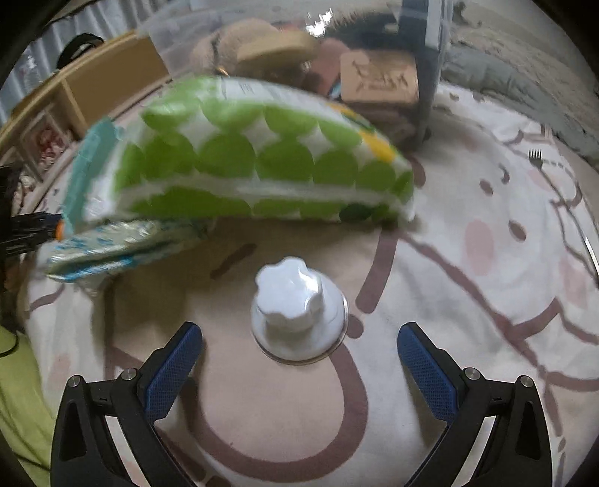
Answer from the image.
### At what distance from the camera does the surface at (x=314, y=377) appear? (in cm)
The camera is 10.0 cm from the surface at (x=314, y=377).

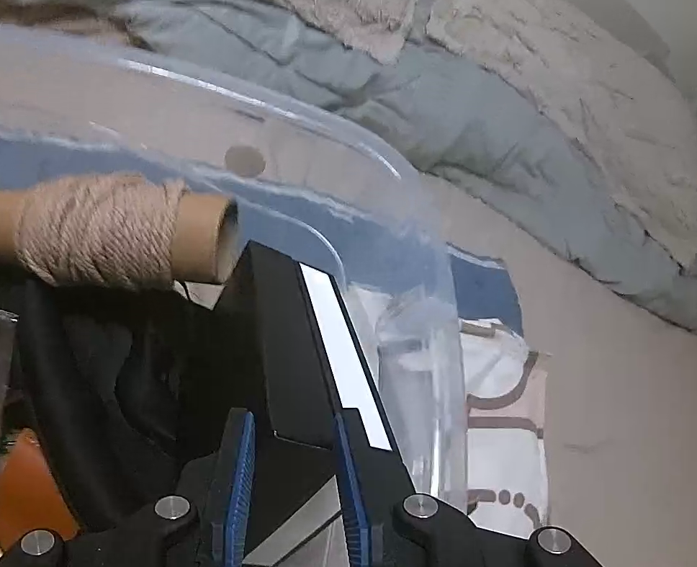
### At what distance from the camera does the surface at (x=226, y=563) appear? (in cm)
The camera is 6.4 cm from the surface at (x=226, y=563).

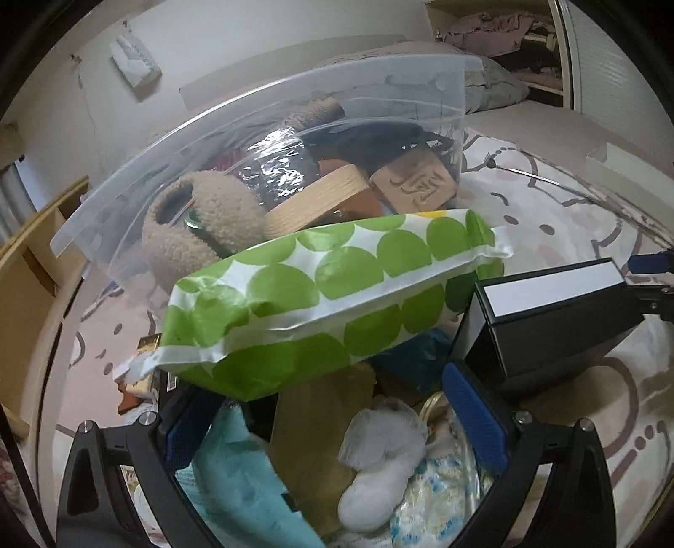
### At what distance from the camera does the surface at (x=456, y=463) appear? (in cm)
The camera is 11.3 cm from the surface at (x=456, y=463).

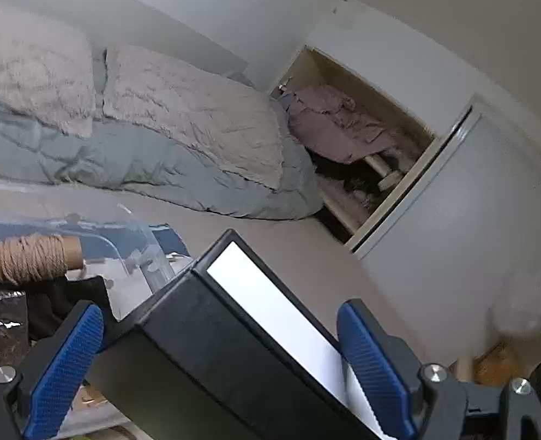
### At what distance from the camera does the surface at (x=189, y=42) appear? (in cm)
The camera is 114.3 cm from the surface at (x=189, y=42).

